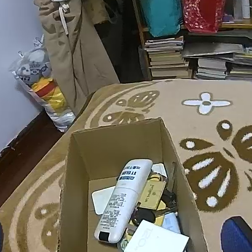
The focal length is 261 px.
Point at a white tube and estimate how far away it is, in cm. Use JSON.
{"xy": [122, 202], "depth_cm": 34.1}
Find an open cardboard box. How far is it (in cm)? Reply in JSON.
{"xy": [74, 206], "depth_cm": 33.4}
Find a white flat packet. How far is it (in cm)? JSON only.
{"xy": [155, 248], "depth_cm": 27.1}
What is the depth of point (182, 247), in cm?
26.5
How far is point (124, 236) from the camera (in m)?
0.322
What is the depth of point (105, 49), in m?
1.270
